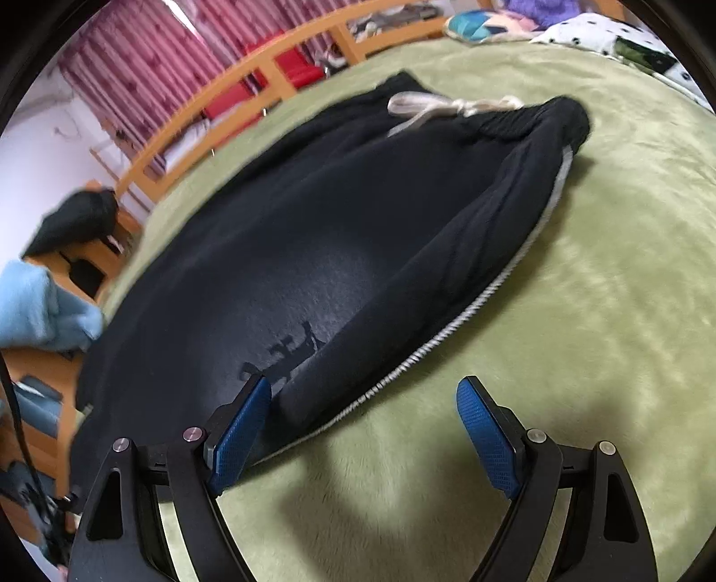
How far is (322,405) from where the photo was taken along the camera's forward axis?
10.6 cm

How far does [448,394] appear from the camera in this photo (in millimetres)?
111

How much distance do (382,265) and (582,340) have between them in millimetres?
110

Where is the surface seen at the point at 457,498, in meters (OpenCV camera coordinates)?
(0.037, 0.076, 0.084)

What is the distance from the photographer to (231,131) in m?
0.77

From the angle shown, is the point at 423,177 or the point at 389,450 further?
the point at 423,177

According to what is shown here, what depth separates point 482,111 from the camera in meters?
0.18

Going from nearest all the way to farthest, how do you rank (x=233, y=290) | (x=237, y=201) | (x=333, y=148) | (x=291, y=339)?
1. (x=291, y=339)
2. (x=233, y=290)
3. (x=333, y=148)
4. (x=237, y=201)

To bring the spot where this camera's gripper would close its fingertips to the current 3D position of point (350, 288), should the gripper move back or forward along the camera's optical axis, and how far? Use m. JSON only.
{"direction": "forward", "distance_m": 0.023}

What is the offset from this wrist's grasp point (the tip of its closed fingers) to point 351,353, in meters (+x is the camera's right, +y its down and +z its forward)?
(-0.006, -0.018, -0.025)

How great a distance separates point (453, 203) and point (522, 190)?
55mm

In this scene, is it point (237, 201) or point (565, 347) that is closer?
point (565, 347)

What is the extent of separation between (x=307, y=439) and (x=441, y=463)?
0.07 meters

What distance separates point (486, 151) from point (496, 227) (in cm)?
10.5

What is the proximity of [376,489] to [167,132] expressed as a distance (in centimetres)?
115.1

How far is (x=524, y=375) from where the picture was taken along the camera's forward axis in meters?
0.10

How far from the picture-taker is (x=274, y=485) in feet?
0.39

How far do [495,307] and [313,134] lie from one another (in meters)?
0.32

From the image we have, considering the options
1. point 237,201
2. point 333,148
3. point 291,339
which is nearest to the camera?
point 291,339

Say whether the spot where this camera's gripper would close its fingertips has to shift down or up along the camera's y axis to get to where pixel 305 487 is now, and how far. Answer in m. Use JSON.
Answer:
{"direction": "down", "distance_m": 0.052}

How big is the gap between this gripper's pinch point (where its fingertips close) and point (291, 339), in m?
0.05

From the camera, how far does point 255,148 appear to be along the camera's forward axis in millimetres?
538

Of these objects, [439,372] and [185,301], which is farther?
[185,301]

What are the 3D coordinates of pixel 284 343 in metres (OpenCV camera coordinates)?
(-0.045, 0.022, 0.155)

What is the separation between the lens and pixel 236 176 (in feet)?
1.20

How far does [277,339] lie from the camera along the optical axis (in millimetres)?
158

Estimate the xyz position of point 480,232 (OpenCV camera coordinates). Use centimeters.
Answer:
(4.3, -2.7, 9.3)
